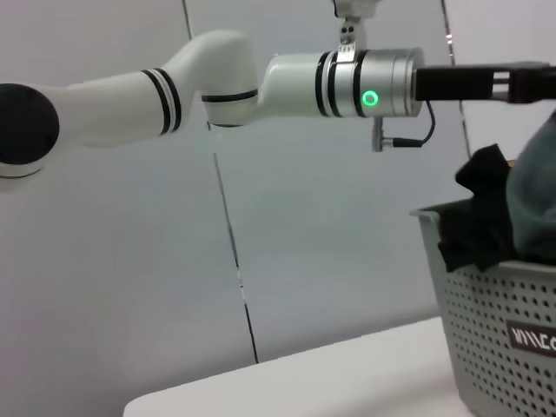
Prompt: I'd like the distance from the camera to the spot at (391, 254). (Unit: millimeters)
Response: Approx. 827 millimeters

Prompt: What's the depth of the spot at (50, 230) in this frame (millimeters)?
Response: Approx. 733 millimeters

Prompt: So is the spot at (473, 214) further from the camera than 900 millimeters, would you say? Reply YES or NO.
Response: NO

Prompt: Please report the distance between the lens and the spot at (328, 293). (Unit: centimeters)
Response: Approx. 80.8 centimeters

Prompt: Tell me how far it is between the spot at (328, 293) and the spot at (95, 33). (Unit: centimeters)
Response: Approx. 50.7 centimeters

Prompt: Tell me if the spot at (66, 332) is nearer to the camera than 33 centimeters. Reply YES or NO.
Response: NO

